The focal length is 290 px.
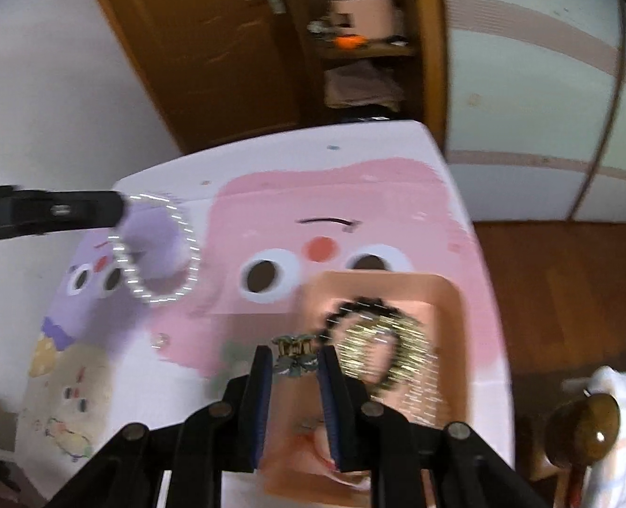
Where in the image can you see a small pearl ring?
(161, 340)

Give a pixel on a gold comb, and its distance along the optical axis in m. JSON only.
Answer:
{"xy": [297, 345], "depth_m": 0.121}

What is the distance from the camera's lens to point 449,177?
348mm

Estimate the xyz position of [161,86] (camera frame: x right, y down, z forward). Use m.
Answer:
(-0.782, -0.924, 1.194)

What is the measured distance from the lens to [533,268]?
91.5 cm

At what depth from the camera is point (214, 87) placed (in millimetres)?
1239

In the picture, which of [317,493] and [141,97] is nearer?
[317,493]

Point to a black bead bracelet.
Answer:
[359,308]

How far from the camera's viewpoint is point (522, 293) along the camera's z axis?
0.871m

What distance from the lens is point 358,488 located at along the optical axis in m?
0.149

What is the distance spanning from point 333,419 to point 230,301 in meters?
0.233

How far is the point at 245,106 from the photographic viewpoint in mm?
1341

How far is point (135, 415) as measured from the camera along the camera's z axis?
0.223 metres

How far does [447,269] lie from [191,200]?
14.70 inches

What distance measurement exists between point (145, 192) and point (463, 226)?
528mm

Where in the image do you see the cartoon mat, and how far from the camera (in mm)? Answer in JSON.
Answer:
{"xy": [340, 190], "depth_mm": 364}

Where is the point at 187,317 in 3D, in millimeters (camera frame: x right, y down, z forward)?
(-136, 68, 287)

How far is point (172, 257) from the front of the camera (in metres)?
0.350

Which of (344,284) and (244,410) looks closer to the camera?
(244,410)

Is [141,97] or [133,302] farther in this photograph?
[141,97]

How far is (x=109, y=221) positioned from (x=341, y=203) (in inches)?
10.80

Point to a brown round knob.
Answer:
[584,430]
